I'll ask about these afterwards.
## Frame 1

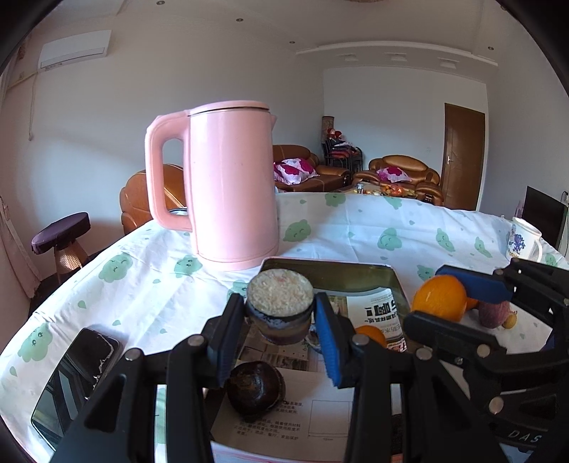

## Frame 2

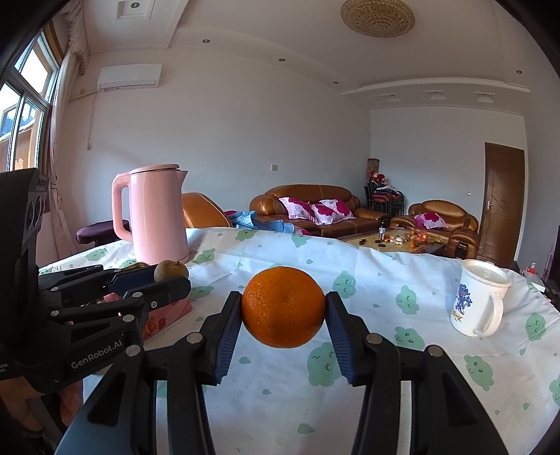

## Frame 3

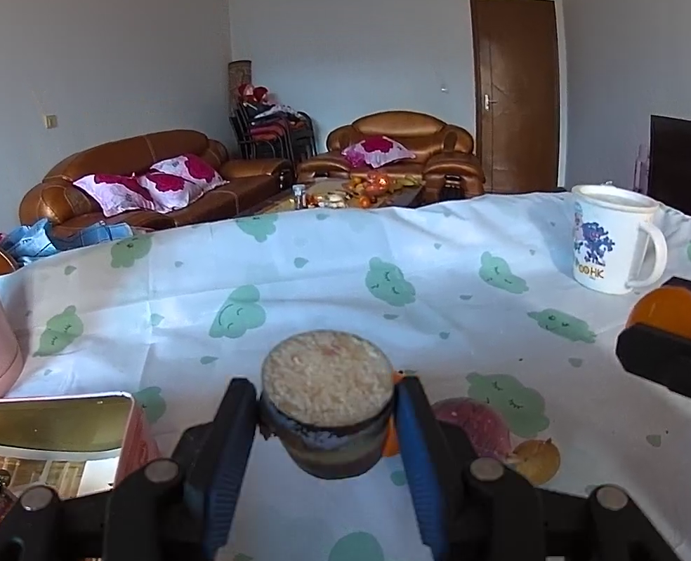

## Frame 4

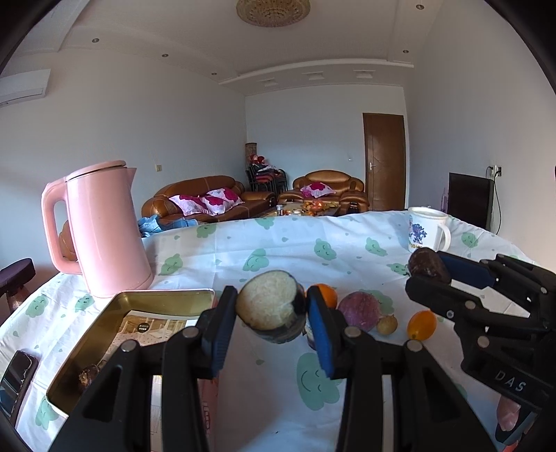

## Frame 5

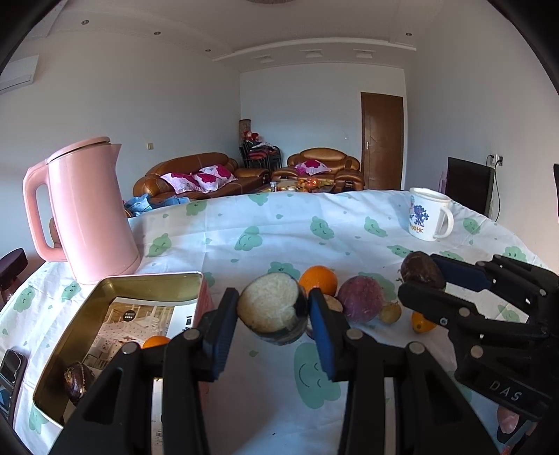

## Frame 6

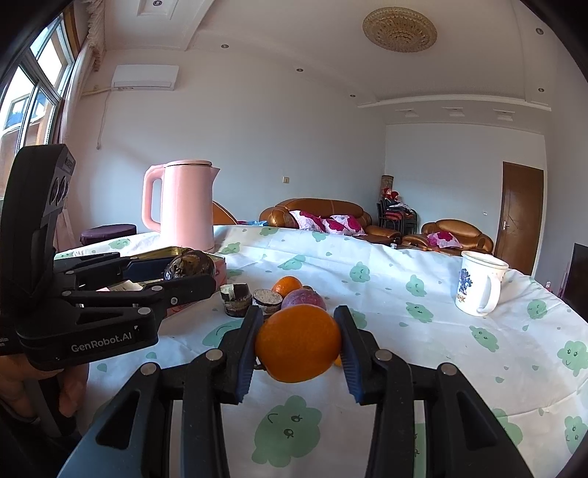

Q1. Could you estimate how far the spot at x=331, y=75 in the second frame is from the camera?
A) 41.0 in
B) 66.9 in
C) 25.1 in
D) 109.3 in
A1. D

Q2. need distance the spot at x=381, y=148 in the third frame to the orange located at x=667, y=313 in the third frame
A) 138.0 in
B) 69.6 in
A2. A

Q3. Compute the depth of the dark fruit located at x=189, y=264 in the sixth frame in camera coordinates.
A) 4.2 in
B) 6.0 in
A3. B

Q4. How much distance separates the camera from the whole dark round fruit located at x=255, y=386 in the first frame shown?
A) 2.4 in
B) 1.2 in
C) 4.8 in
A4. C

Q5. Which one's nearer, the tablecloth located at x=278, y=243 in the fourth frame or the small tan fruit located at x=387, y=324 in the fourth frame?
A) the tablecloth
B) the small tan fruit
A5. B

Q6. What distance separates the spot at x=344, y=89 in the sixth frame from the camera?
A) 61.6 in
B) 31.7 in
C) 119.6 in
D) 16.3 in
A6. C

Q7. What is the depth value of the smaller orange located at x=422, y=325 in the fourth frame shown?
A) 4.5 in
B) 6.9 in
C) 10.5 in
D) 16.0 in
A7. B

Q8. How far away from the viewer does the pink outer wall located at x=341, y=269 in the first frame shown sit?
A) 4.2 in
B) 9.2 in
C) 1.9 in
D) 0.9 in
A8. B

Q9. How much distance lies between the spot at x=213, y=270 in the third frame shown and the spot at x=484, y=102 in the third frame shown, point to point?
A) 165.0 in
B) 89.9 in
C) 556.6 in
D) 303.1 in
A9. A

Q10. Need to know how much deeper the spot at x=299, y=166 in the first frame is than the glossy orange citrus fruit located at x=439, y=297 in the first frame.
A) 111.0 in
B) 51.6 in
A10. A

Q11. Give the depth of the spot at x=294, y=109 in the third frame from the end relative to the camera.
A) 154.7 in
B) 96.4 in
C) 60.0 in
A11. A

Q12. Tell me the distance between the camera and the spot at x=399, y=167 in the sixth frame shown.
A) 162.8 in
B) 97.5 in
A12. A

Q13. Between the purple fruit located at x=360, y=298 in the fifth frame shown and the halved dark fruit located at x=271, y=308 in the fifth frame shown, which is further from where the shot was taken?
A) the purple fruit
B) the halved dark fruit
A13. A

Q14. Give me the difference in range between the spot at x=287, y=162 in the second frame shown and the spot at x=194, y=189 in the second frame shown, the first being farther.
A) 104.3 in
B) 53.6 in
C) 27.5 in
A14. C

